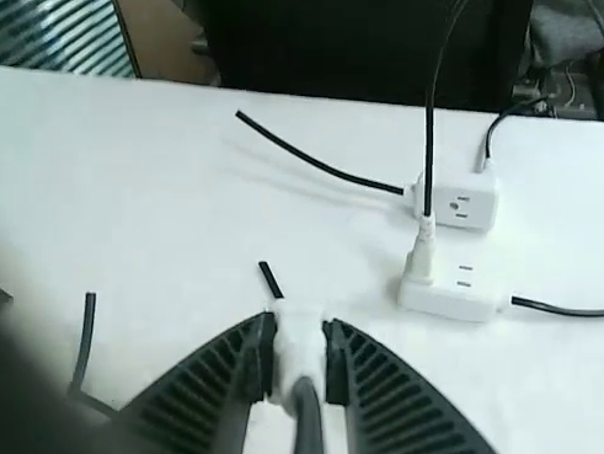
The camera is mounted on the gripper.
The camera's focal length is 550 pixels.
Checking: how far is the white plug at (299, 361) from the surface at (249, 166)?
A. 293 mm
B. 534 mm
C. 975 mm
A
How far away does the white plug at (299, 361) sit from the point where this was shot?
A. 69 mm
B. 23 mm
C. 40 mm
D. 121 mm
D
Find the distance between the surface at (341, 171) and the surface at (84, 101).
A. 250 mm
B. 521 mm
A
Depth estimate for the surface at (249, 166), please.
A. 1345 mm
B. 736 mm
C. 402 mm
C
